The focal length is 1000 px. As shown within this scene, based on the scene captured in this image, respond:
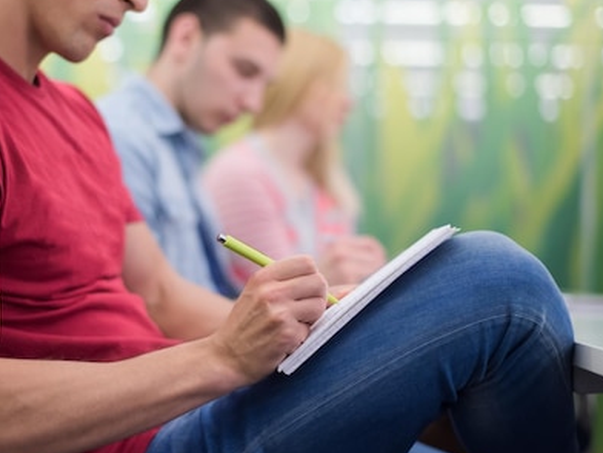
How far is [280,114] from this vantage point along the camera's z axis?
317 cm

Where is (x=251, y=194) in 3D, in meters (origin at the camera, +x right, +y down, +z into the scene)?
(-0.14, -0.09, 2.82)

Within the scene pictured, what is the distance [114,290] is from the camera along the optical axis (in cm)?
126

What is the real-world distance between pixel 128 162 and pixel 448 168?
233 centimetres

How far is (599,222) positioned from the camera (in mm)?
4238

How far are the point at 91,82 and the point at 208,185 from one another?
1.41 metres

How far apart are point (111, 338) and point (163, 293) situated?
41 centimetres

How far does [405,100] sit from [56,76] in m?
1.47

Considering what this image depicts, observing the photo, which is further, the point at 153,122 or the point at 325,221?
the point at 325,221

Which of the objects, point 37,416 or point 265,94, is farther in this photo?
point 265,94

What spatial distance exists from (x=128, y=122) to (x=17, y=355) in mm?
1189

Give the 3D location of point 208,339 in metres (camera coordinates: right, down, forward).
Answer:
(-0.09, 0.12, 1.01)

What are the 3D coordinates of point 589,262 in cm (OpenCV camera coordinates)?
(120, 15, 424)

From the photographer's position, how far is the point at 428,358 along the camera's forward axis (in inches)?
40.2

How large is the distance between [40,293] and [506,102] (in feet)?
11.1

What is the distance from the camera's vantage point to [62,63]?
4.13 metres

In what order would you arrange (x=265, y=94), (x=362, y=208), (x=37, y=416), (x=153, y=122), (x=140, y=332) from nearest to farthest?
(x=37, y=416), (x=140, y=332), (x=153, y=122), (x=265, y=94), (x=362, y=208)

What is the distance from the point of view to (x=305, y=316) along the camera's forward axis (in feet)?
3.24

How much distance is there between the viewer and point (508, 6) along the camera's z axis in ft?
13.9

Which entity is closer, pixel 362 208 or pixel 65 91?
pixel 65 91

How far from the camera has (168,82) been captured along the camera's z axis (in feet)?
8.40

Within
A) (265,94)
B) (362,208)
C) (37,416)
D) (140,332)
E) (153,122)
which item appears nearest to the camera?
(37,416)

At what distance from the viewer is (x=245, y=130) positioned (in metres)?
4.24
